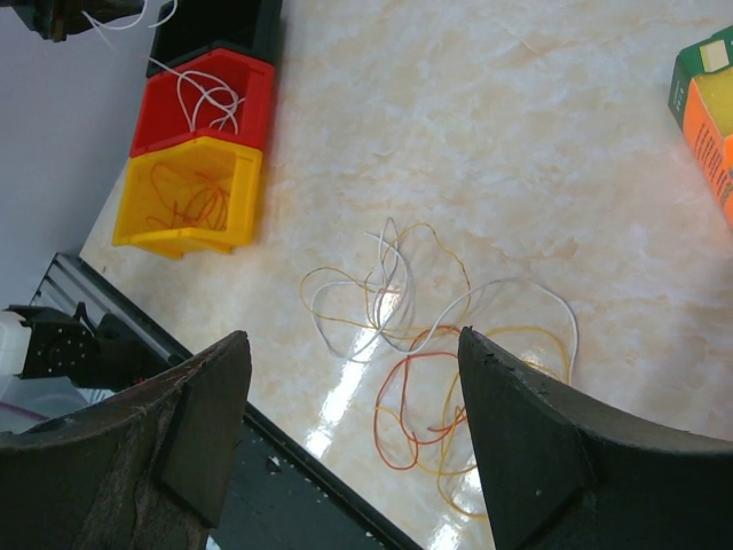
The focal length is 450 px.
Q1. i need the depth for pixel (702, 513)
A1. 49 millimetres

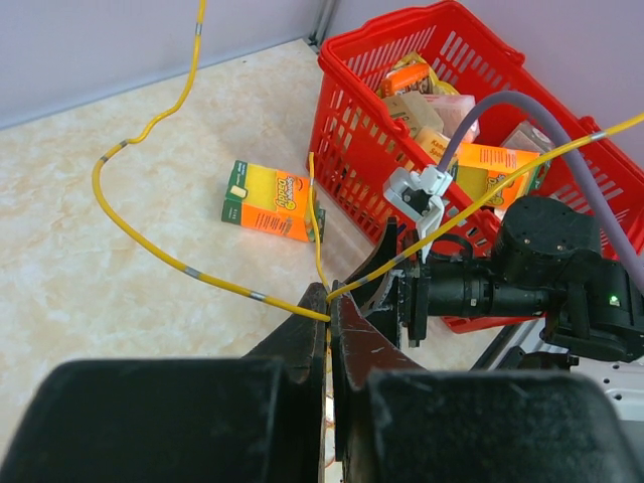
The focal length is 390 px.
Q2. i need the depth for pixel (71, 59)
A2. 564 millimetres

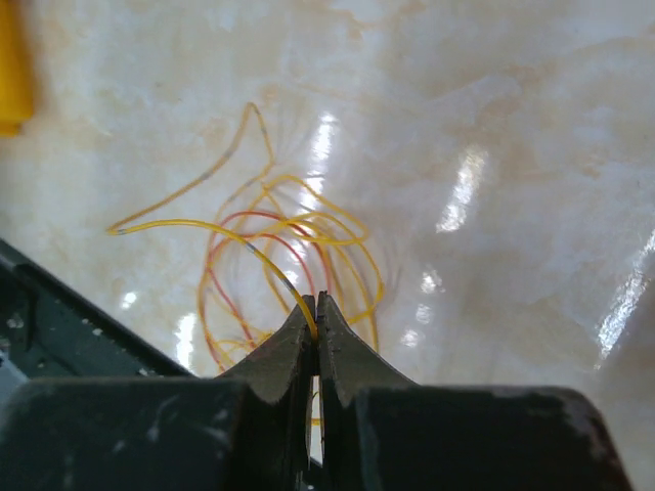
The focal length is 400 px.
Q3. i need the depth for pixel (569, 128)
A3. 163 millimetres

